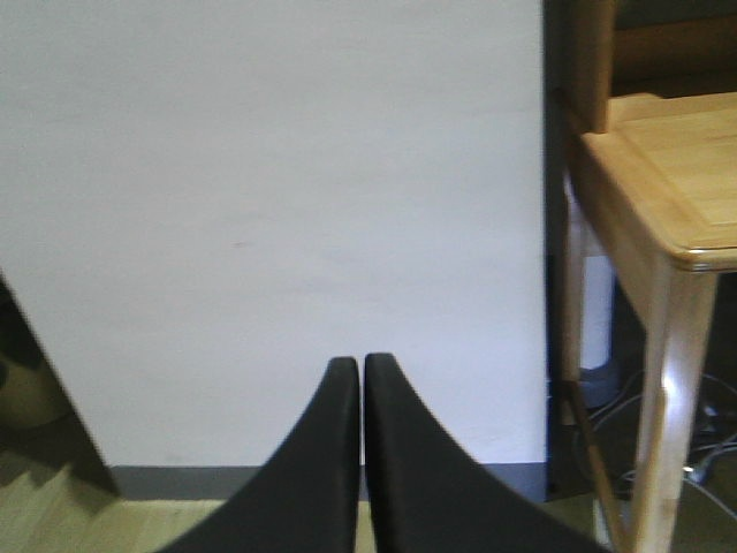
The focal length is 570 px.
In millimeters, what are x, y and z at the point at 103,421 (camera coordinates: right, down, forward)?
(-486, 323, 1108)

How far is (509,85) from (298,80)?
0.268m

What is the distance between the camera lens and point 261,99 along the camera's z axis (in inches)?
30.05

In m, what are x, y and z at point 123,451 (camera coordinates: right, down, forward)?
(-0.459, 0.391, 1.138)

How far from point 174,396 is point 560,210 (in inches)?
30.26

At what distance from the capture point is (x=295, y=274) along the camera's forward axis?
2.949 ft

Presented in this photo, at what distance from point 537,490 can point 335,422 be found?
1.179 metres

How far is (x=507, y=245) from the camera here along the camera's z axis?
839 millimetres

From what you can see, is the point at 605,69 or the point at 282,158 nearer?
the point at 605,69

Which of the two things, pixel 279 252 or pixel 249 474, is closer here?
pixel 279 252

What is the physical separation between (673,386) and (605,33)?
40.6cm

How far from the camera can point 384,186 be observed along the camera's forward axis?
810 mm

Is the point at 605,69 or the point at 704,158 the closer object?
the point at 704,158

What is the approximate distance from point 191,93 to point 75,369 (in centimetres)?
58.3

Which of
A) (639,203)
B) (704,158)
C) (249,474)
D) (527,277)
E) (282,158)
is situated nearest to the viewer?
(639,203)

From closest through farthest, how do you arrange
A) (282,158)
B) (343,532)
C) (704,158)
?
1. (343,532)
2. (704,158)
3. (282,158)

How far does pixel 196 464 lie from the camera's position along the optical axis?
1141 millimetres

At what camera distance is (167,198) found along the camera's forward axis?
0.851 m

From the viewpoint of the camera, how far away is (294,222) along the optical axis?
85.3 cm

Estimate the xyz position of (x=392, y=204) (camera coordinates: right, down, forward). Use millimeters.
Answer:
(51, -69, 823)

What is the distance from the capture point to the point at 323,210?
83.8 centimetres

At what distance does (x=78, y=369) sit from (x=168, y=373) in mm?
168

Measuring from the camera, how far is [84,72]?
2.511 ft
